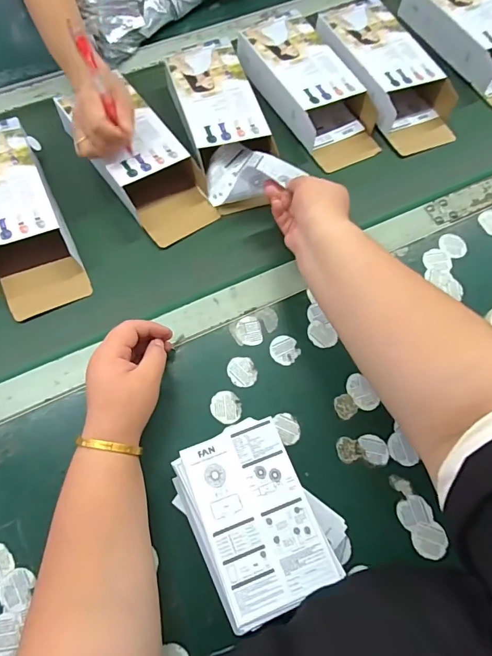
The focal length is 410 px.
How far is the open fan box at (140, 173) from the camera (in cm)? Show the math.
Opposite edges: (64, 96), (179, 241)
Real size ≈ 24.0 cm
Size in pixels = sqrt((179 - 64)^2 + (241 - 96)^2) = 185 px
Distance = focal length * real size / size in pixels = 410 * 24.0 / 185 = 53.2 cm
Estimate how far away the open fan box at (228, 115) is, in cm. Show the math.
Opposite edges: (199, 42), (251, 209)
Real size ≈ 23.7 cm
Size in pixels = sqrt((251 - 199)^2 + (209 - 42)^2) = 175 px
Distance = focal length * real size / size in pixels = 410 * 23.7 / 175 = 55.5 cm
